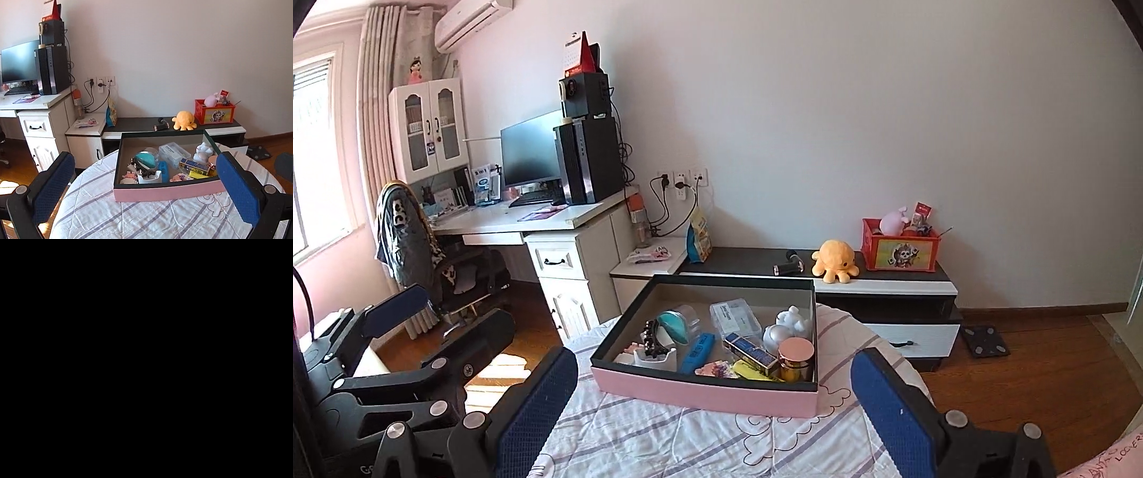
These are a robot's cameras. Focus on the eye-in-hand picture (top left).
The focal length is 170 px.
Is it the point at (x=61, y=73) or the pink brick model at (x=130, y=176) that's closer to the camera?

The pink brick model at (x=130, y=176).

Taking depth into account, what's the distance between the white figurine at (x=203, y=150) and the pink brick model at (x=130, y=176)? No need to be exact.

22cm.

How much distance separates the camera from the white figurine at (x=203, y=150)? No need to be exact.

48cm.

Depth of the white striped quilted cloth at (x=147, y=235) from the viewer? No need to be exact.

28cm.

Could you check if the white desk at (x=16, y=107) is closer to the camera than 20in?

No.

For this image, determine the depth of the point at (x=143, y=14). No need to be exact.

128cm.

